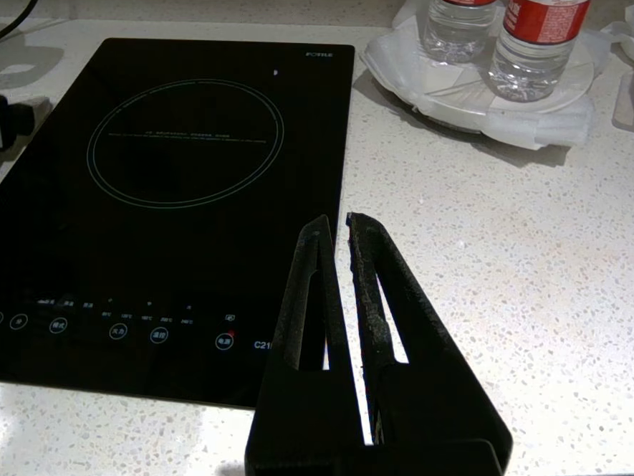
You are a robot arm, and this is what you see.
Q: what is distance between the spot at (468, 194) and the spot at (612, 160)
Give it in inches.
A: 5.7
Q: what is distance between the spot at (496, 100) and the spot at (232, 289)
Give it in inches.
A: 11.7
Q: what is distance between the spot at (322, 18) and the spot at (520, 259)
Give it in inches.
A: 15.2
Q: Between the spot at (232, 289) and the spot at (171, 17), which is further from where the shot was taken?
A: spot at (171, 17)
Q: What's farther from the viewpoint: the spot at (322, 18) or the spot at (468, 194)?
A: spot at (322, 18)
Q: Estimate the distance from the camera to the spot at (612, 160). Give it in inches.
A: 16.6
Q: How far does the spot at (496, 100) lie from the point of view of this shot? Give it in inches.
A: 17.0
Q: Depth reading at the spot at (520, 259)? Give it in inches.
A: 14.1
